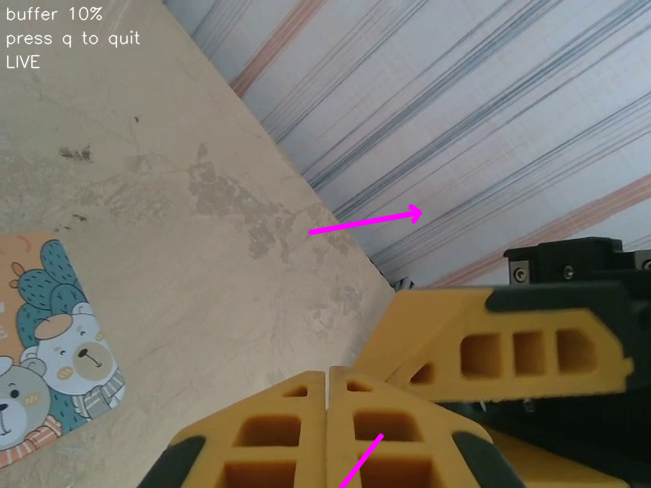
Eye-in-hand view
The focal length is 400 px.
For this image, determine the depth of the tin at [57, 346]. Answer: 23.9 centimeters.
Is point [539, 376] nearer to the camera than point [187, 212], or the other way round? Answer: Point [539, 376].
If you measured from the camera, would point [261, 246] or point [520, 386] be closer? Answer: Point [520, 386].
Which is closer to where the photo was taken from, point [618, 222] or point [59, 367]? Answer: Point [59, 367].
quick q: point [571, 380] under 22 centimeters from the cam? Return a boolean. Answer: True
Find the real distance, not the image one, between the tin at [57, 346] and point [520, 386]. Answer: 25.6 centimeters.
